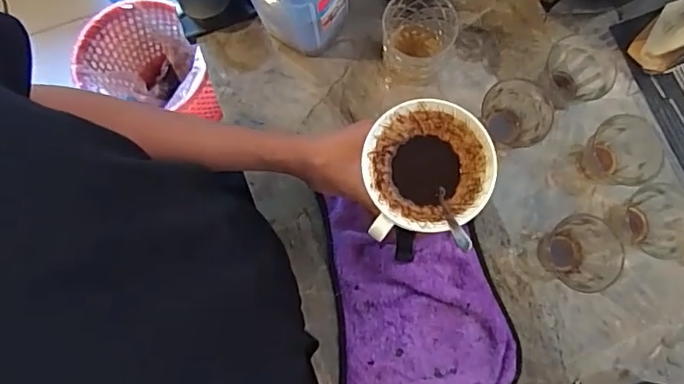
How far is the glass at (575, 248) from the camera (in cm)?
58.4
